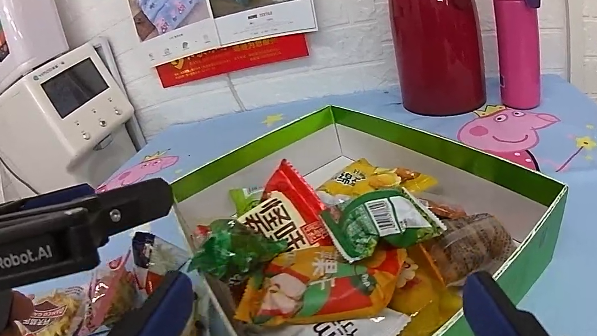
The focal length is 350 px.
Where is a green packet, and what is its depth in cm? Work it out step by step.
Position in the image: (389, 214)
Opposite edges: (371, 191), (392, 246)
Apparent size = √((392 − 371)² + (246 − 191)²) = 59 px
Real size ≈ 3.7 cm
Depth = focal length × real size ÷ apparent size = 350 × 3.7 ÷ 59 = 21.9 cm
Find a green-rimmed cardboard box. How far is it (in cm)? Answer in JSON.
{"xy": [323, 140], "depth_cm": 40.4}
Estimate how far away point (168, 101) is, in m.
0.730
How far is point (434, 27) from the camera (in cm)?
41.6
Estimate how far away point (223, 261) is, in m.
0.188
